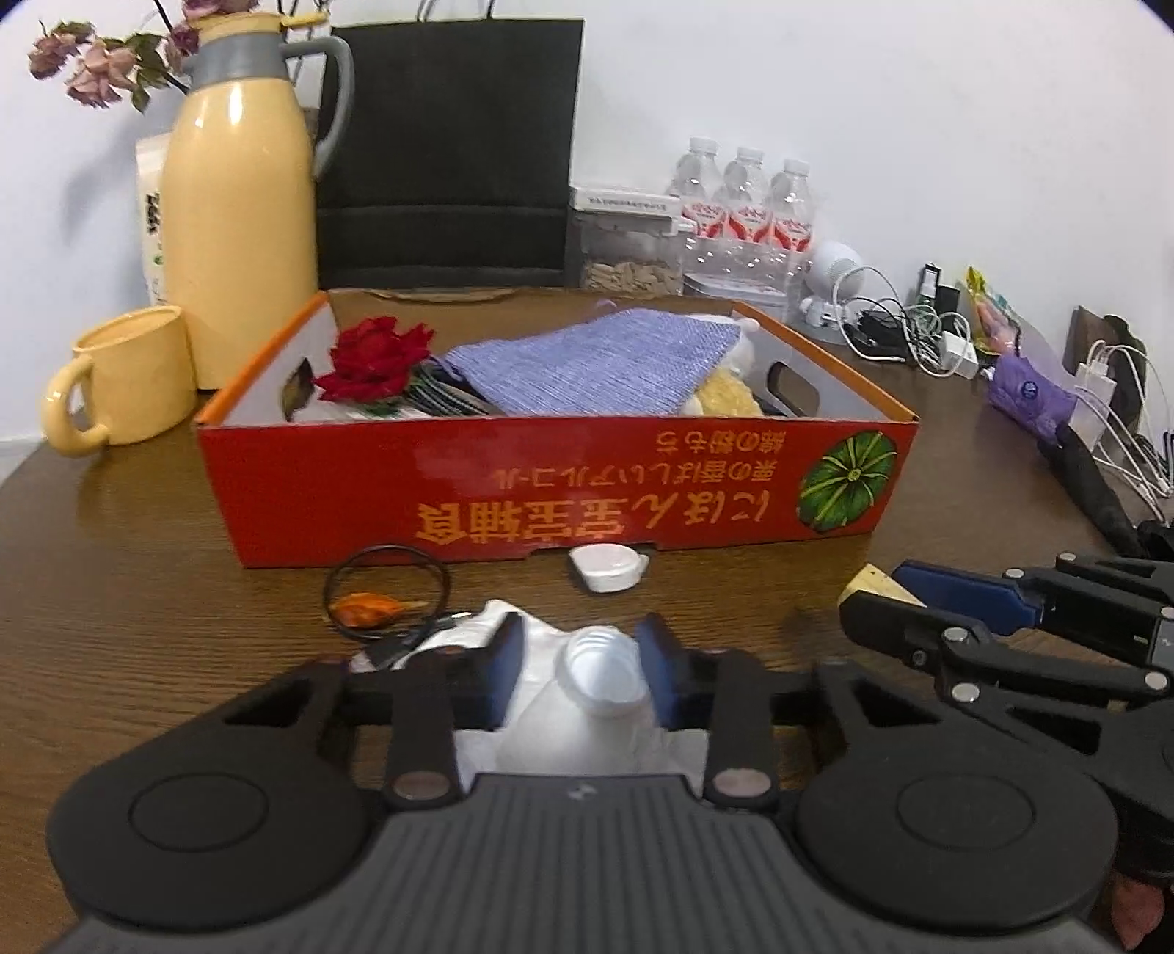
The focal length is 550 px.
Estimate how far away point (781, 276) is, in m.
0.618
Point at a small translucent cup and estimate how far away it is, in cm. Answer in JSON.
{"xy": [602, 668], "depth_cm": 16.3}
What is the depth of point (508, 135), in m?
0.435
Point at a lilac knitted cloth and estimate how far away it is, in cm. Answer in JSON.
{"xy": [594, 366], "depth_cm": 25.6}
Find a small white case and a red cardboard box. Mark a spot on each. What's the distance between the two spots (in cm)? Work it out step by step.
Small white case: pixel (608, 567), depth ≈ 21.6 cm
Red cardboard box: pixel (557, 478), depth ≈ 21.2 cm
Gap in the image plane ≈ 4.1 cm
Depth gap = 21.6 − 21.2 = 0.4 cm
Distance = √(gap in the image plane² + depth gap²) = √(4.1² + 0.4²) = 4.1 cm
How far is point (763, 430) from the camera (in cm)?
21.9
